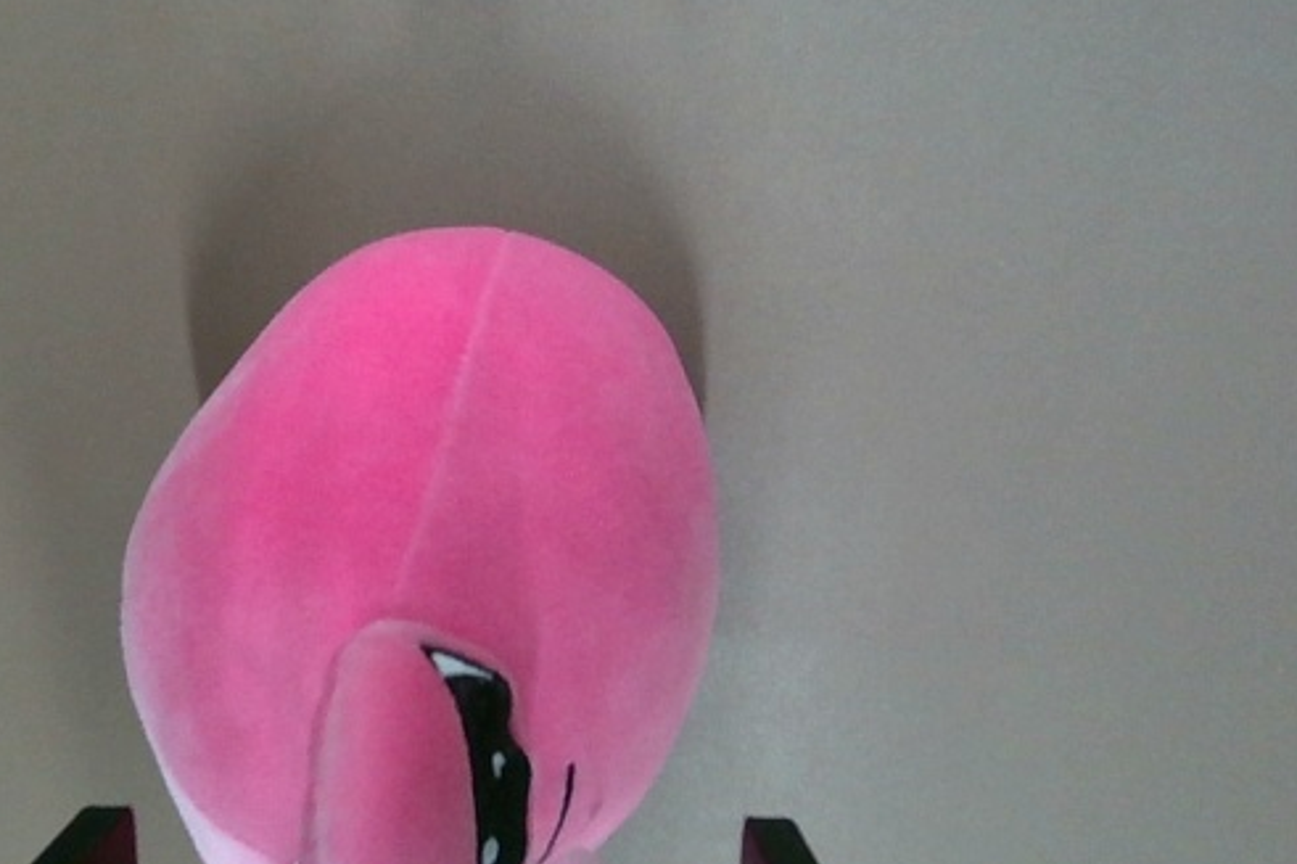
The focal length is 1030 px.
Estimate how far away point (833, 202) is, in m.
0.247
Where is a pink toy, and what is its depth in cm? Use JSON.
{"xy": [442, 511], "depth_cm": 17.2}
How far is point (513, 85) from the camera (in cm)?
25.0
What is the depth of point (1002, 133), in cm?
23.4
